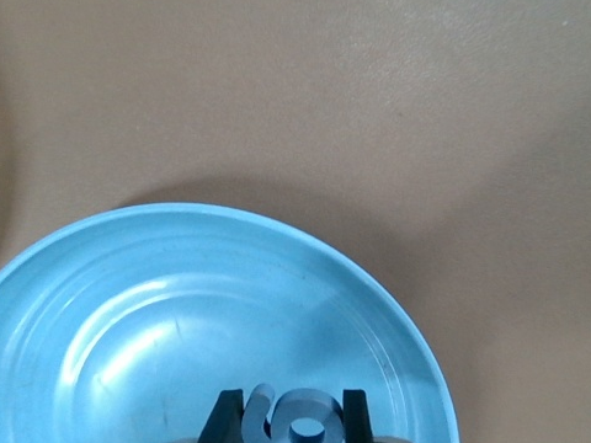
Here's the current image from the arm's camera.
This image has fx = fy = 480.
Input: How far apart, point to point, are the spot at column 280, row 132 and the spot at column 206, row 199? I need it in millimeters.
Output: 39 millimeters
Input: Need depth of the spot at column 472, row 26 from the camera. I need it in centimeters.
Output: 17.0 centimeters
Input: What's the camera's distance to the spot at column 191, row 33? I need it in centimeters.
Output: 18.1 centimeters
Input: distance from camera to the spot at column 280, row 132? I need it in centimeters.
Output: 18.3 centimeters
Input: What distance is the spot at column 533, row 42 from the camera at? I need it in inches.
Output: 6.6 inches
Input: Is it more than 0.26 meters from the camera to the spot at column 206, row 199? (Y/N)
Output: N
